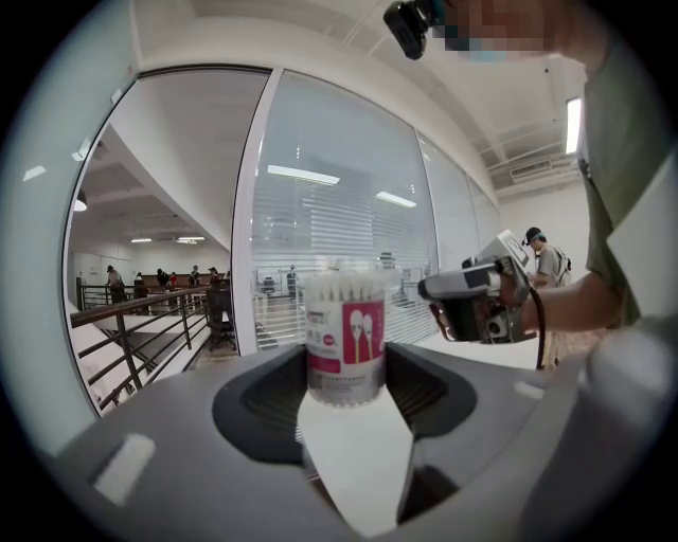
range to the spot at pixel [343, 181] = 26.4 in
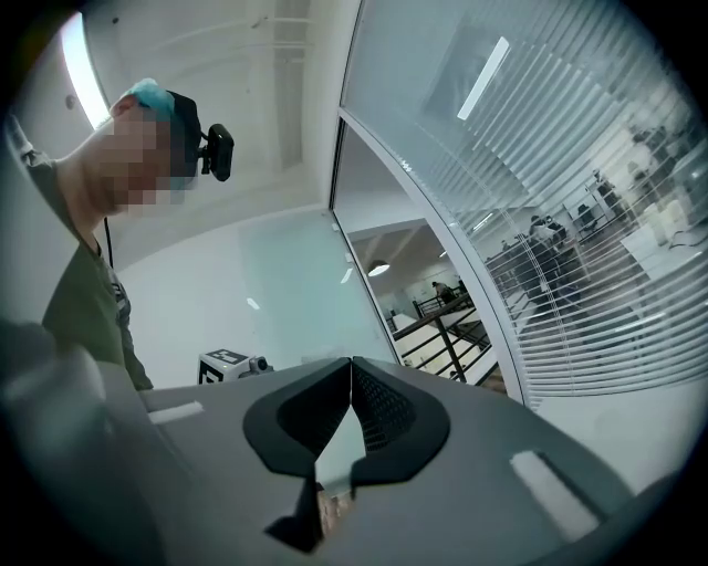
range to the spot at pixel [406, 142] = 20.0 in
